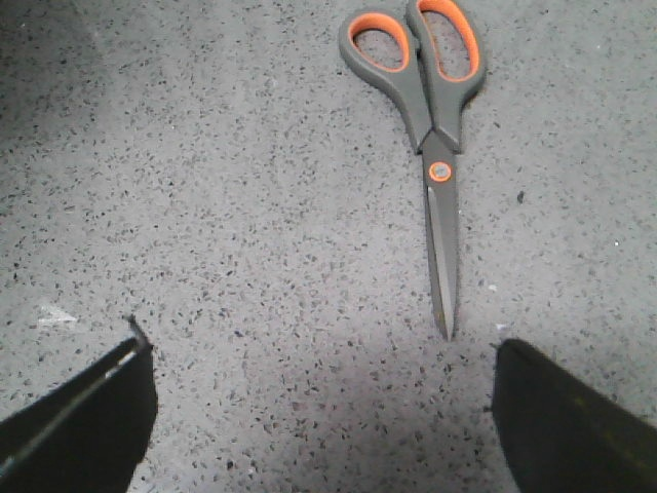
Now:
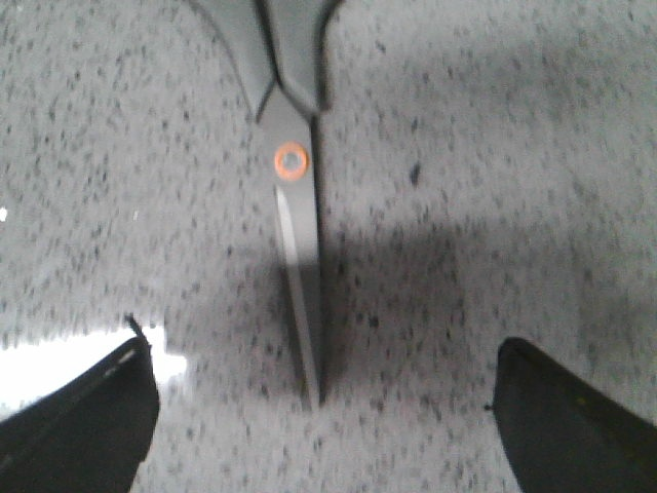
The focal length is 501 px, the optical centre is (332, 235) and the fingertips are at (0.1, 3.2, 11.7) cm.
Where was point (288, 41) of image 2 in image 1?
[442, 110]
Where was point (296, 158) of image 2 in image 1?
[443, 170]
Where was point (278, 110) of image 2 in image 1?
[433, 144]
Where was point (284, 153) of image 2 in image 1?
[435, 167]
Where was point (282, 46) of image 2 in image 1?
[438, 112]
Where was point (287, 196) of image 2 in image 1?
[435, 191]
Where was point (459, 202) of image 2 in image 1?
[552, 217]
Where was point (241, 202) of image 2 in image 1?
[399, 199]
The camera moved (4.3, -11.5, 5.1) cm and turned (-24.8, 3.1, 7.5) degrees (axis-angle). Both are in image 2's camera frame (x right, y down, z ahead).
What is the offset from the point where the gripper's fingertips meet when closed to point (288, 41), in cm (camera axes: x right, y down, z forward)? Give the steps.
Same point in image 1: (442, 110)
Lens distortion: small
With the camera's turn undone = (442, 110) rotated by (24.8, -3.1, -7.5) degrees = (399, -181)
Shift in y = -181 - 41 = -222 px
Pixels from centre = -181 - 235 = -416 px
Depth = (focal length * move down - pixels from centre * move ahead) / shift = (501 * (-11.5) - (-416) * 5.1) / (-222) = (-5761.5 - (-2121.6)) / (-222) = -3639.9 / (-222) = 16.4 cm
Right of the camera = (x - centre x) * depth / focal length = (288 - 332) * 16.4 / 501 = -1.4 cm
Down from the camera = (y - centre y) * depth / focal length = (41 - 235) * 16.4 / 501 = -6.4 cm
From the fingertips = (right, down, depth) - fingertips = (-1.4, -6.4, 16.4) - (0.1, 3.2, 11.7) = (-1.5, -9.6, 4.7) cm
If I closed now, would that point be between the fingertips? no
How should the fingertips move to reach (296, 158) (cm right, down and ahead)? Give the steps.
Same point in image 1: (443, 170)
Lens distortion: small
With the camera's turn undone = (443, 170) rotated by (24.8, -3.1, -7.5) degrees = (405, -93)
Shift in y = -93 - 158 = -251 px
Pixels from centre = -93 - 235 = -328 px
Depth = (focal length * move down - pixels from centre * move ahead) / shift = (501 * (-11.5) - (-328) * 5.1) / (-251) = (-5761.5 - (-1672.8)) / (-251) = -4088.7 / (-251) = 16.3 cm
Right of the camera = (x - centre x) * depth / focal length = (296 - 332) * 16.3 / 501 = -1.2 cm
Down from the camera = (y - centre y) * depth / focal length = (158 - 235) * 16.3 / 501 = -2.5 cm
From the fingertips = (right, down, depth) - fingertips = (-1.2, -2.5, 16.3) - (0.1, 3.2, 11.7) = (-1.3, -5.7, 4.6) cm
If I closed now, would that point be between the fingertips? no
